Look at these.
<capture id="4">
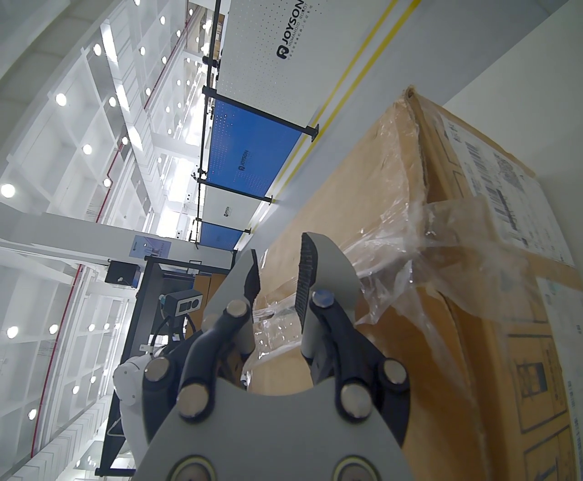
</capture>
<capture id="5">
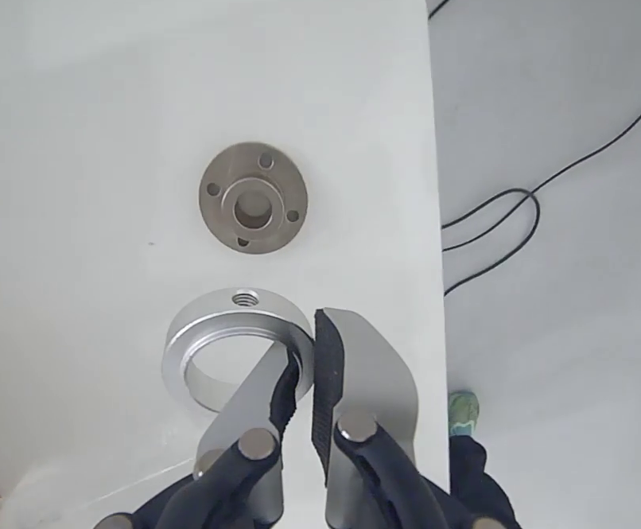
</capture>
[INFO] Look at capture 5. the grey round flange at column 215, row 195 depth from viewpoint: 0.194 m
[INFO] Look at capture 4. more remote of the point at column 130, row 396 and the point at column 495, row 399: The point at column 130, row 396
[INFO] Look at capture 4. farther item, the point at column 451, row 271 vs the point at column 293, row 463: The point at column 451, row 271
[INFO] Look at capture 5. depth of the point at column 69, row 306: 0.222 m
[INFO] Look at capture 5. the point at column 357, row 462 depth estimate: 0.075 m
